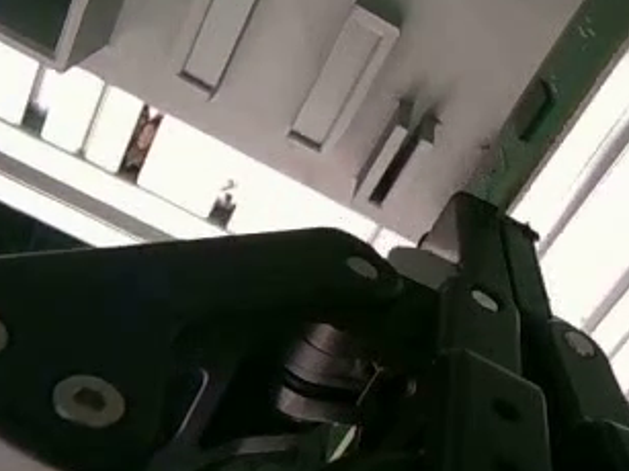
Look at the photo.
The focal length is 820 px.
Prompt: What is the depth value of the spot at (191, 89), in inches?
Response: roughly 12.3 in

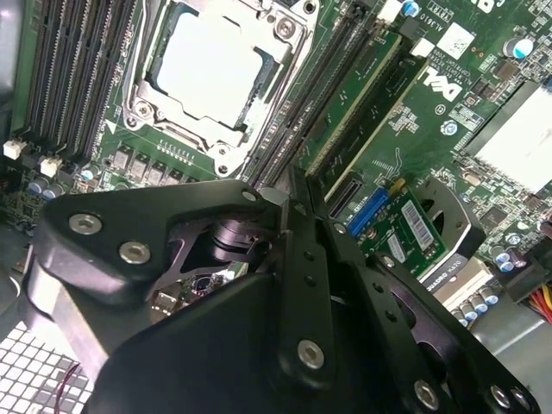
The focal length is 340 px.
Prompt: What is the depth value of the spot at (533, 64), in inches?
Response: roughly 6.3 in

